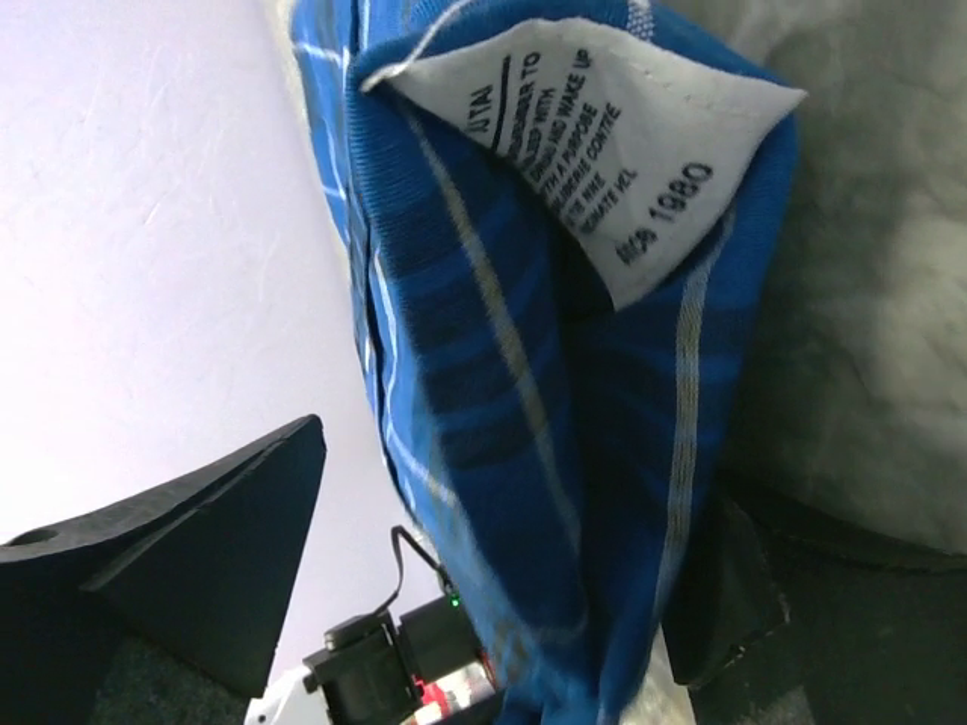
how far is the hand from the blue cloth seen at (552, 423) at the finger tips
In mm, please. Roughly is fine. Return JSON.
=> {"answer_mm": 62}
